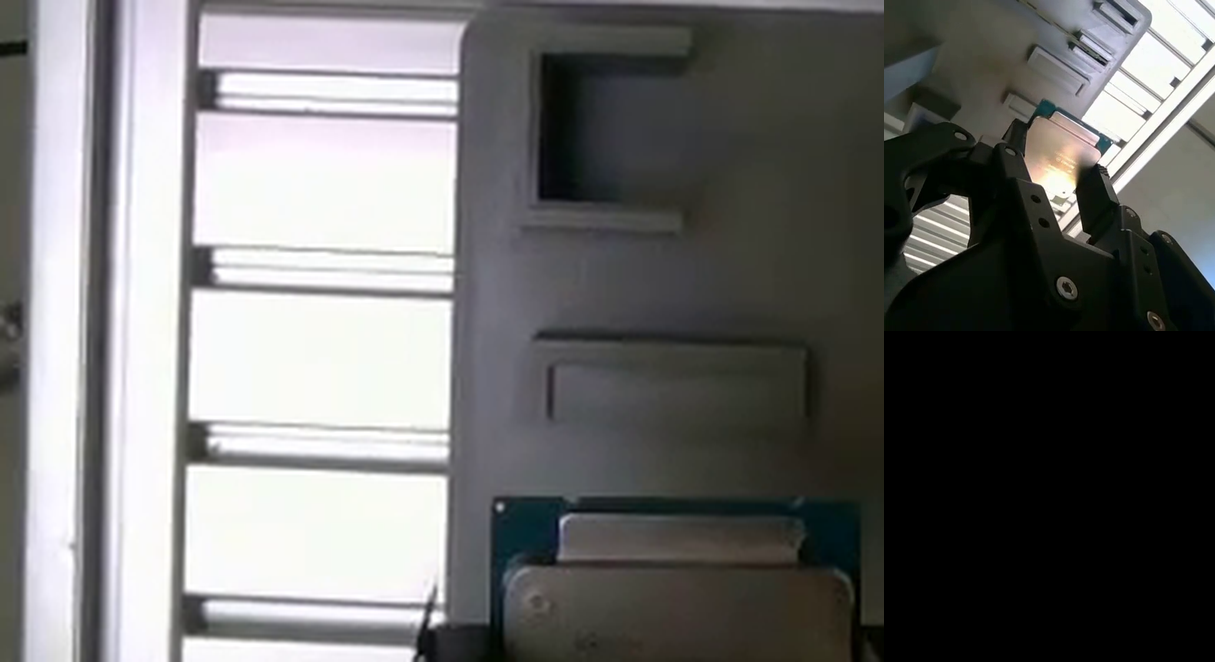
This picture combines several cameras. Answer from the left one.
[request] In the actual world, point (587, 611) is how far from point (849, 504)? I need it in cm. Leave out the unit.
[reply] 4
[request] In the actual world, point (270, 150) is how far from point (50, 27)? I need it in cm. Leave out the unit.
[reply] 6
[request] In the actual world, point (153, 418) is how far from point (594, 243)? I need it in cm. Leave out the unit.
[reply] 11
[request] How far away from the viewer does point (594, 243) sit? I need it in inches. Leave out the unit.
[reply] 11
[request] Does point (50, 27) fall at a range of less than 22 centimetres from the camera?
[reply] no
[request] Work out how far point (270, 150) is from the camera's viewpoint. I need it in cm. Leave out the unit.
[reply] 30
